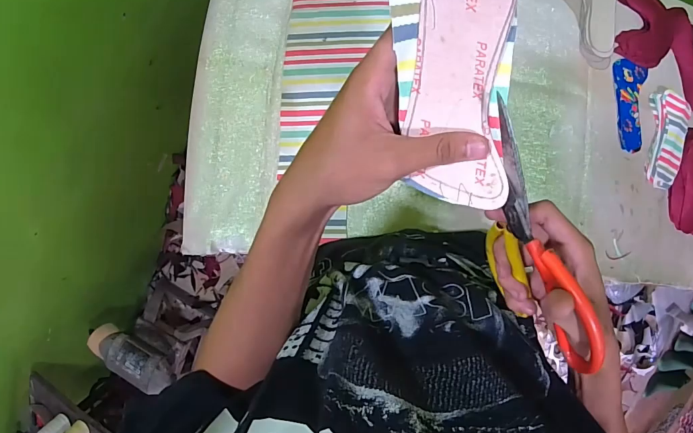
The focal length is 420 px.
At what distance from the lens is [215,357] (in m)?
0.33

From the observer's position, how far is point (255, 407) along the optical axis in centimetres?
23.9

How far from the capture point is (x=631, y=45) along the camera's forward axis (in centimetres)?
58.2

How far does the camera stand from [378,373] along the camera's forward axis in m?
0.26

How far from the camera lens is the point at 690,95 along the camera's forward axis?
56.8 cm

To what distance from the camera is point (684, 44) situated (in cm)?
56.4

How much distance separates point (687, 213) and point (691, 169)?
8.6 cm

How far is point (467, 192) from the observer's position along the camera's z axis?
0.830 feet

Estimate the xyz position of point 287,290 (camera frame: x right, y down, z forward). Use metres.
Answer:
(-0.046, 0.055, 0.309)

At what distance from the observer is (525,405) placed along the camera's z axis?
23.7cm

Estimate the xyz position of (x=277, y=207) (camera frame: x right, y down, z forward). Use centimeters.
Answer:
(-4.6, -0.6, 27.3)

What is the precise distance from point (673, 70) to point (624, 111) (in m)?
0.17

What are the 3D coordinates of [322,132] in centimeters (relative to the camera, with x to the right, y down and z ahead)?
(-1.5, -5.0, 24.7)

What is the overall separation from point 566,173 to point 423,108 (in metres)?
0.49

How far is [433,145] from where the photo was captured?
0.785ft

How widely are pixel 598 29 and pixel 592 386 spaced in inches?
23.80

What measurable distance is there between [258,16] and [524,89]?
466mm

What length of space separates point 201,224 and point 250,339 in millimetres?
430
